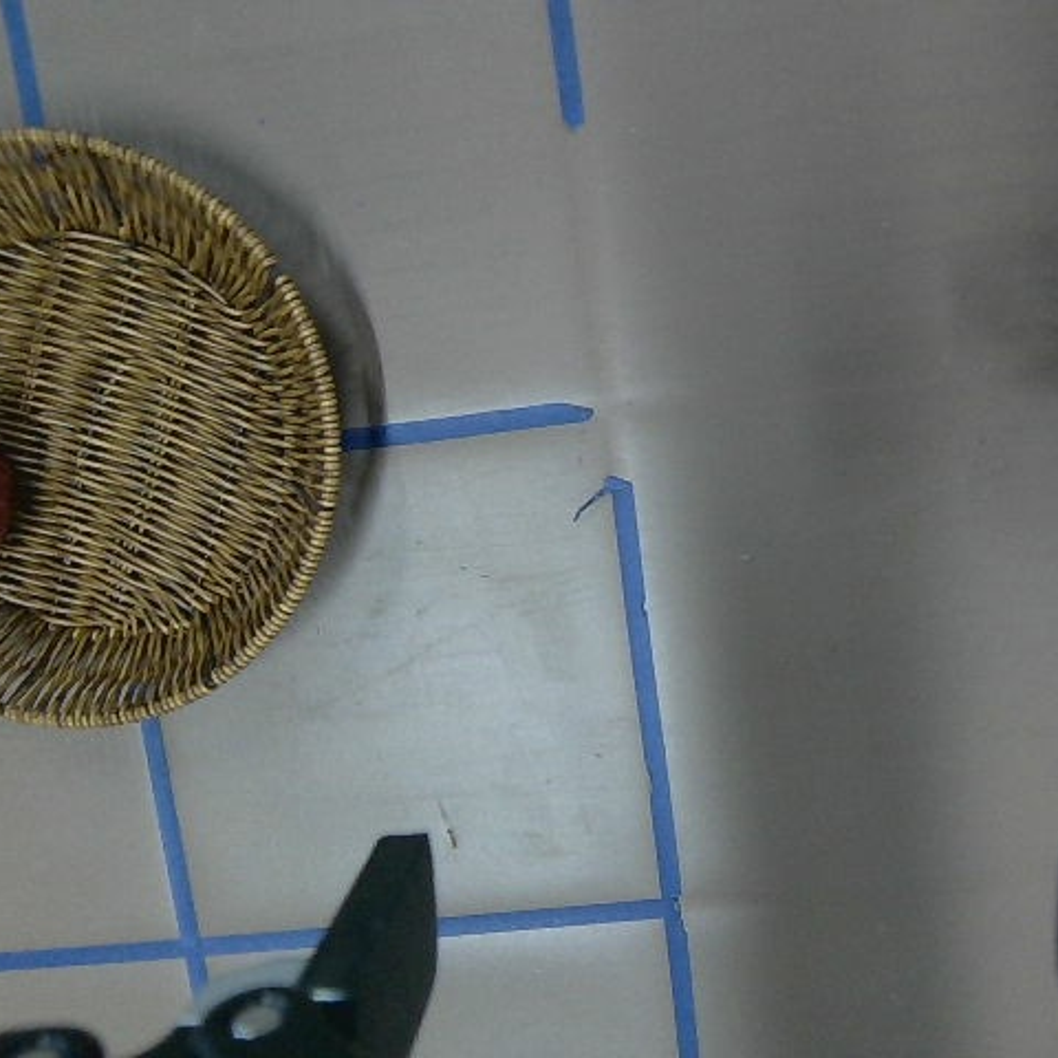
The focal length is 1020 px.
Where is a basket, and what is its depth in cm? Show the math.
Location: (122, 336)
Endpoints: (134, 150), (134, 719)
Size in pixels = 719 - 150 = 569 px
Physical size ≈ 23.4 cm
Depth = focal length · physical size / size in pixels = 1020 · 23.4 / 569 = 41.9 cm
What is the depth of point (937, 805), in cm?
46.8
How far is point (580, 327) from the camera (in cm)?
44.7
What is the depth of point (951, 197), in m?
0.435
